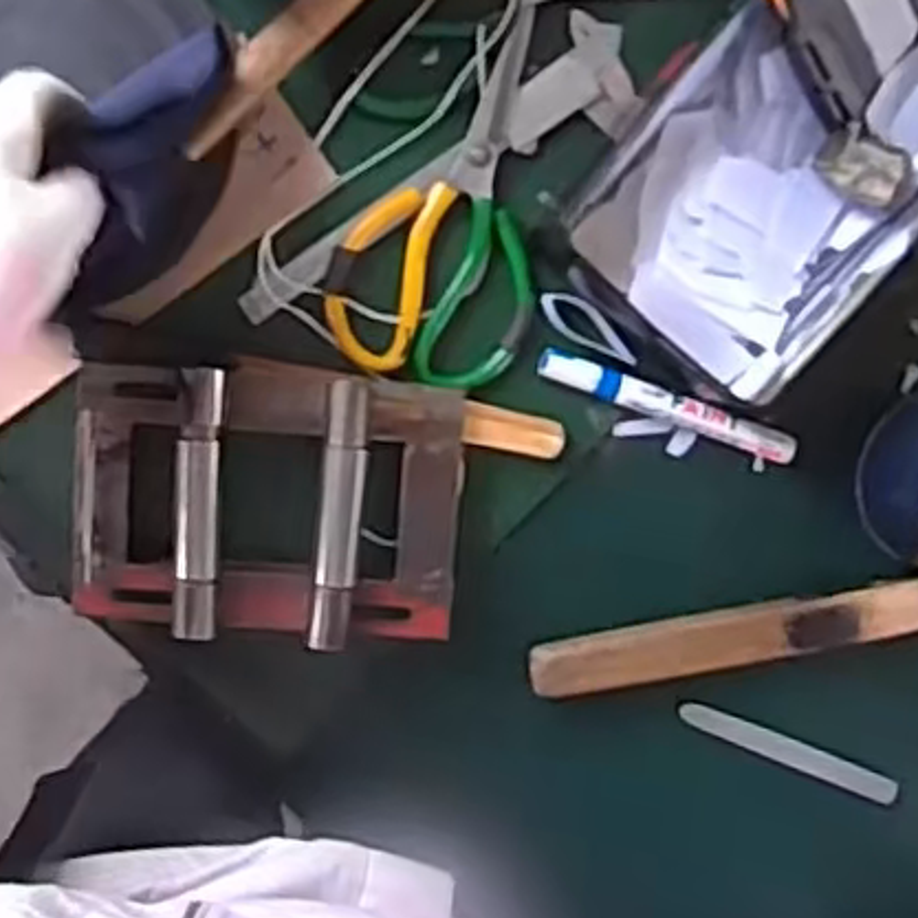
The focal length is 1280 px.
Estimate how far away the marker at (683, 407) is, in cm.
67.4
